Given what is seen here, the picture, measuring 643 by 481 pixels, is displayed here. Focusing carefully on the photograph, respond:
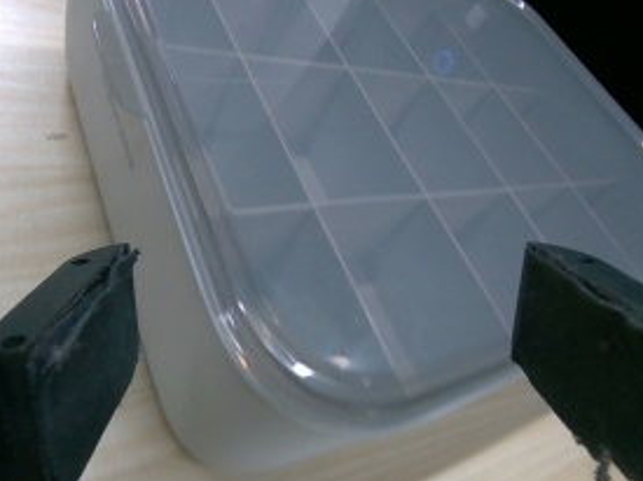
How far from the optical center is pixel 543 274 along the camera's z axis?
0.091 meters

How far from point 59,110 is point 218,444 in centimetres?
16.7

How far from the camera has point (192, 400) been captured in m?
0.145

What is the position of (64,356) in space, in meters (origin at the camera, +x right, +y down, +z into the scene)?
(-0.034, 0.015, 0.066)

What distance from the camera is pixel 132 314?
9.3cm

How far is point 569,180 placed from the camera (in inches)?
10.50

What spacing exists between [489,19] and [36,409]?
351mm

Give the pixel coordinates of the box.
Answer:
[354,150]

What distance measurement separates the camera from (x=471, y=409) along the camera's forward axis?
24.5 cm

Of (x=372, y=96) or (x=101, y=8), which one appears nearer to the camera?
(x=101, y=8)

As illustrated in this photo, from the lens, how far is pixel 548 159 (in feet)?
0.882

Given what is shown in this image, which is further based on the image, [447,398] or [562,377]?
[447,398]

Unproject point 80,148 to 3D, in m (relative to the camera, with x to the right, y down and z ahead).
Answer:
(-0.107, -0.041, 0.219)

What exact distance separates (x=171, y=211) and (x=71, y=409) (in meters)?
0.071

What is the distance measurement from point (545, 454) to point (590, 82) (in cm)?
23.7

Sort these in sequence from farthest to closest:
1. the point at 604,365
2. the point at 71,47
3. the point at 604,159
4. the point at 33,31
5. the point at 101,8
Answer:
the point at 604,159 → the point at 33,31 → the point at 71,47 → the point at 101,8 → the point at 604,365

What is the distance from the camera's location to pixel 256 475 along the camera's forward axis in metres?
0.177

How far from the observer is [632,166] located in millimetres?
303
